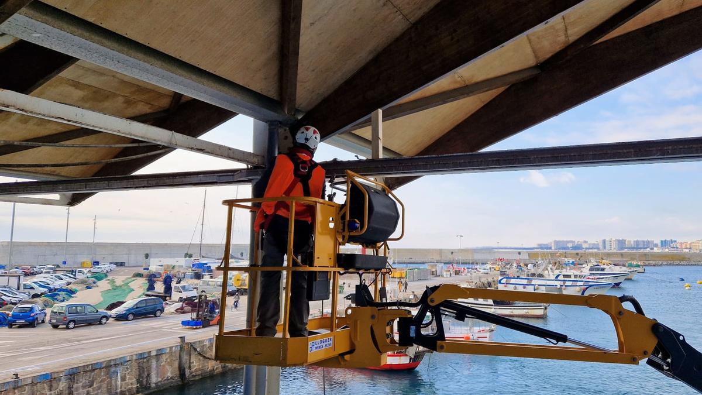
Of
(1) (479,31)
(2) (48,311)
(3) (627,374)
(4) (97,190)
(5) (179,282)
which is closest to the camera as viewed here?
(1) (479,31)

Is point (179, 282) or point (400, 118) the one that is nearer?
point (400, 118)

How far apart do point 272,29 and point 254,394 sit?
5654 mm

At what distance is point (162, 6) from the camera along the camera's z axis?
501cm

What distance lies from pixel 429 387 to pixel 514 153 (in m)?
24.8

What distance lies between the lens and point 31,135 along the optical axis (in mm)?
9516

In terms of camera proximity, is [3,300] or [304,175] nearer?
[304,175]

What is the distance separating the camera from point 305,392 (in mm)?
26812

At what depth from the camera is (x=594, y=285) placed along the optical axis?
62.6 m

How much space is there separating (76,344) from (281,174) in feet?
79.3

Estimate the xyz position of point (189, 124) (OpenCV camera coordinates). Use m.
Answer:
(-3.51, -1.59, 9.74)

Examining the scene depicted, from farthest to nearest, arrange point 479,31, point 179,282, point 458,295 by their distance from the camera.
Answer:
point 179,282 → point 479,31 → point 458,295

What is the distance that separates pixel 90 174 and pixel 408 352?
24.7 meters

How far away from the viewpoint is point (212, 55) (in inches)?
231

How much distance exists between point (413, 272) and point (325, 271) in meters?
71.1

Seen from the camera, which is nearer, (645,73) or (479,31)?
(479,31)

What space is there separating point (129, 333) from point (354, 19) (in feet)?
88.5

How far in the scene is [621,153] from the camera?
593cm

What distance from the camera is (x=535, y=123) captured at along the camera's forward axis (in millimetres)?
8844

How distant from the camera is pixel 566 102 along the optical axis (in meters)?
8.30

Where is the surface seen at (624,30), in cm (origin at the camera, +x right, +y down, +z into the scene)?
(464, -284, 759)

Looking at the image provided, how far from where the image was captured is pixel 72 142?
992 cm

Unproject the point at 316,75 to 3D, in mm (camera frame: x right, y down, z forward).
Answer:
(-537, -1917, 7020)
